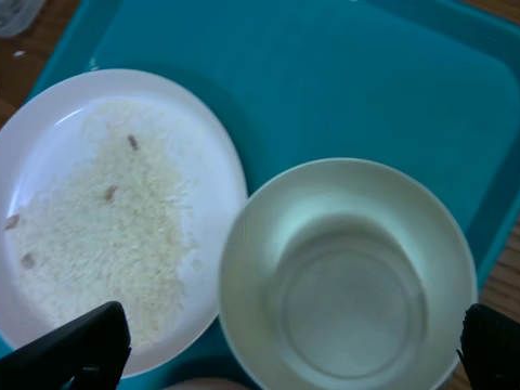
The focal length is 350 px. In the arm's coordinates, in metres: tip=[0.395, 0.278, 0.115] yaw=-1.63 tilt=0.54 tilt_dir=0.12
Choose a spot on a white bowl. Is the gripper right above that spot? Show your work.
White bowl: pixel (348, 290)
Where the gripper would land: (314, 272)
Gap right in the picture ≈ 0.020 m
Gap up in the picture ≈ -0.011 m
Picture right, in the arm's axes = (cos(yaw), sin(yaw)) = (cos(-1.63), sin(-1.63)) = (-0.059, -0.998)
Picture up, in the arm's axes = (-sin(yaw), cos(yaw)) = (0.998, -0.059)
Move = gap right * picture right + gap up * picture up = 0.020 * (-0.059, -0.998) + (-0.011) * (0.998, -0.059) = (-0.012, -0.019) m
New position = tip + move = (0.395, 0.278) + (-0.012, -0.019) = (0.383, 0.259) m
Length of the move = sqrt((-0.012)^2 + (-0.019)^2) = 0.022 m
Lined up (within 0.02 m)? 0.022 >= 0.02, so no
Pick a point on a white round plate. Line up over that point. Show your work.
White round plate: pixel (38, 147)
Where the gripper would land: (314, 272)
Gap right in the picture ≈ -0.188 m
Gap up in the picture ≈ 0.079 m
Picture right, in the arm's axes = (cos(yaw), sin(yaw)) = (cos(-1.63), sin(-1.63)) = (-0.059, -0.998)
Picture up, in the arm's axes = (-sin(yaw), cos(yaw)) = (0.998, -0.059)
Move = gap right * picture right + gap up * picture up = -0.188 * (-0.059, -0.998) + 0.079 * (0.998, -0.059) = (0.090, 0.183) m
New position = tip + move = (0.395, 0.278) + (0.090, 0.183) = (0.485, 0.461) m
Length of the move = sqrt(0.090^2 + 0.183^2) = 0.204 m
Lined up before the move (within 0.02 m)? 0.204 >= 0.02, so no
